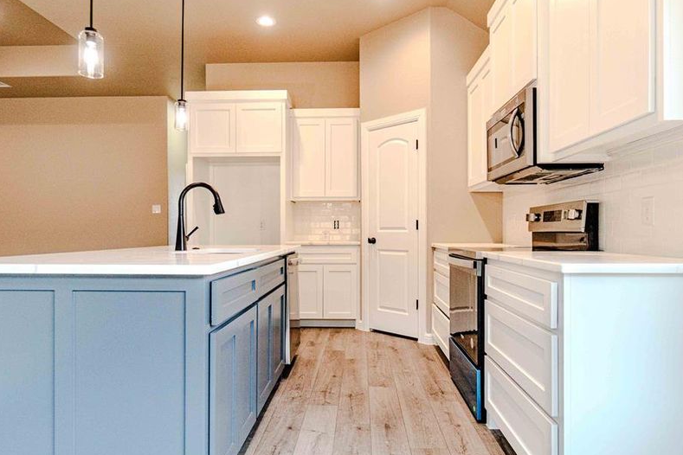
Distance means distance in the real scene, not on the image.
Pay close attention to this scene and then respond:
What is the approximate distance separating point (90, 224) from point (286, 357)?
5.00 meters

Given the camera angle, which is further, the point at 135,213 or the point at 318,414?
the point at 135,213

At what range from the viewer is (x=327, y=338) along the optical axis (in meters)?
3.95

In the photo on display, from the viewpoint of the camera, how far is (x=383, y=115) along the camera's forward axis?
4.13 metres

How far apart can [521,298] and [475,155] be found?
2.05 meters

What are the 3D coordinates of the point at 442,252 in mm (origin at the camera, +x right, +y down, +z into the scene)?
(807, 197, 3293)

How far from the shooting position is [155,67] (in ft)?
17.2

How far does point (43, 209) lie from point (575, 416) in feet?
24.2

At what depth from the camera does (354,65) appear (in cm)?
494

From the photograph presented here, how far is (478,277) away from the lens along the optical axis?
2.18m

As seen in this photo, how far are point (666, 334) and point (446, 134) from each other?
2737 millimetres

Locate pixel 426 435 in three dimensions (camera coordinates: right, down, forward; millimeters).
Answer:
(412, 1010, 1993)

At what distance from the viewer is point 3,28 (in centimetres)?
435

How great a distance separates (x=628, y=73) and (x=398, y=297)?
111 inches

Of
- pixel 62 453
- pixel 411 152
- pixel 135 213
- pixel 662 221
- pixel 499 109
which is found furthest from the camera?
pixel 135 213

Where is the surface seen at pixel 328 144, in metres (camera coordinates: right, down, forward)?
(-0.14, -0.90, 4.56)

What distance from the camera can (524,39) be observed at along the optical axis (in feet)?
7.53

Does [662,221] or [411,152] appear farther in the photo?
[411,152]

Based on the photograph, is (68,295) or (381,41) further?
(381,41)

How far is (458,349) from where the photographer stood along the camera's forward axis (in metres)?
2.55

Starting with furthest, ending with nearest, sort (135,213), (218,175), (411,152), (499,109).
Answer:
(135,213), (218,175), (411,152), (499,109)

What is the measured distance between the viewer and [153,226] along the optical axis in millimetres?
6382

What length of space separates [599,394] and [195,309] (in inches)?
52.9
